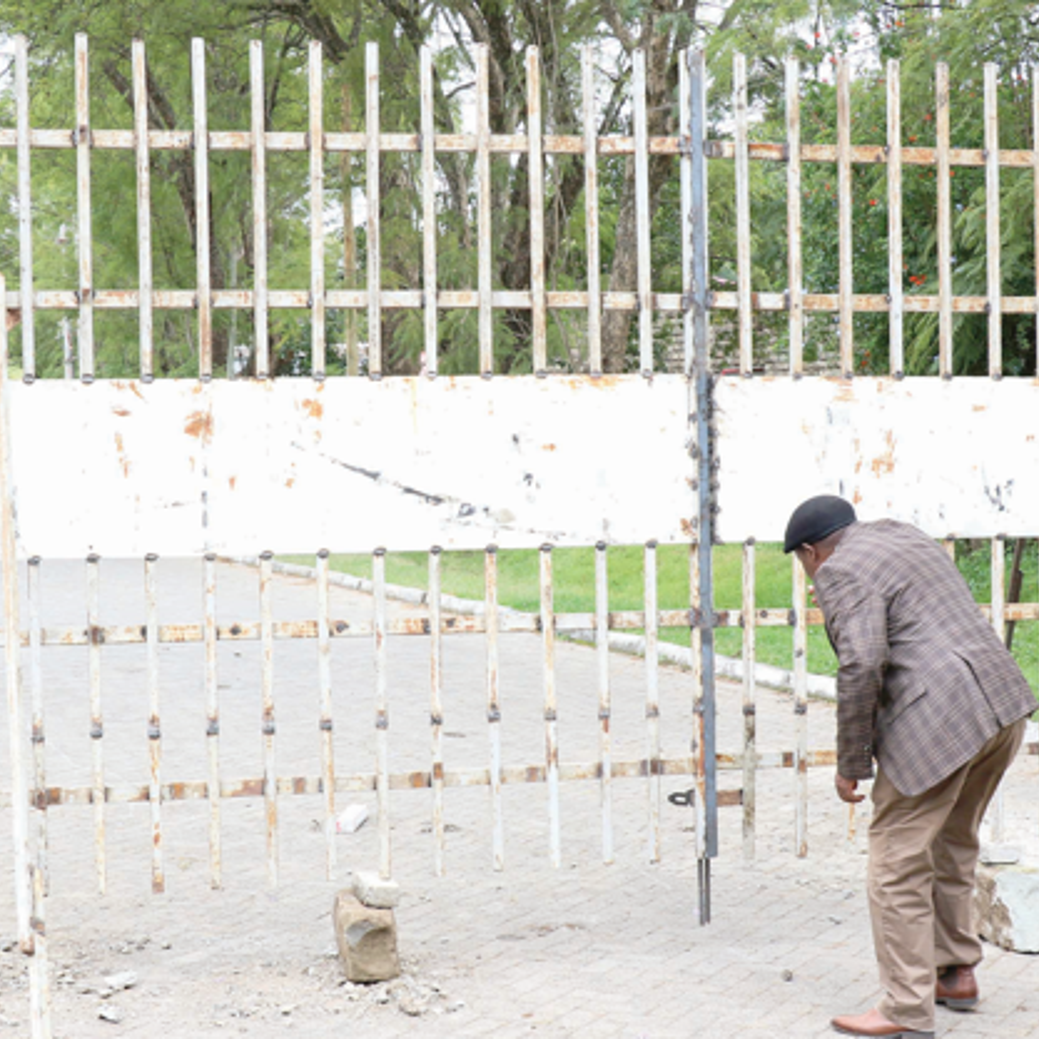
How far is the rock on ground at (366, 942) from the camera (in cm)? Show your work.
Edge pixels: (348, 890), (357, 983)
True span ≈ 29.4 cm
Apparent span = √((357 - 348)² + (983 - 890)²) = 93 px
Focal length ≈ 1610 px
Distance = focal length × true span / apparent span = 1610 × 29.4 / 93 = 509.0 cm
